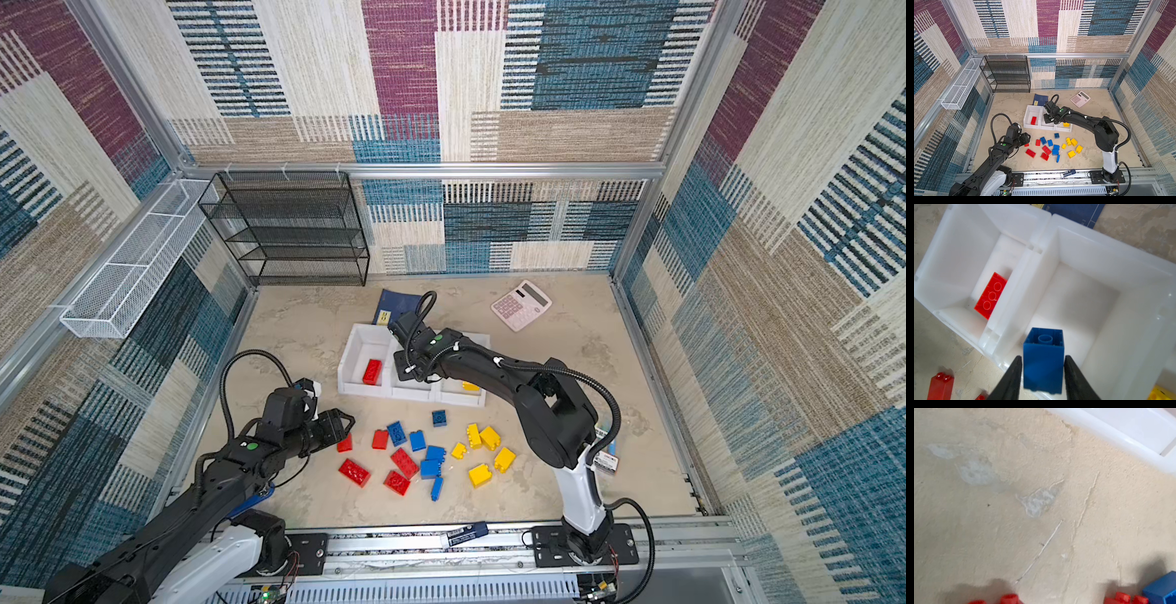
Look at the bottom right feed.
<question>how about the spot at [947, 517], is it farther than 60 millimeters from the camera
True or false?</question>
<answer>true</answer>
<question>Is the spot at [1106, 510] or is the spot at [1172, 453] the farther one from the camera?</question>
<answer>The spot at [1106, 510] is further.</answer>
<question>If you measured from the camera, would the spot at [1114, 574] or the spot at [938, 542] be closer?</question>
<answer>Closer: the spot at [938, 542]</answer>
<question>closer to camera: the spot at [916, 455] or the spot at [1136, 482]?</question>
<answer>Closer: the spot at [916, 455]</answer>
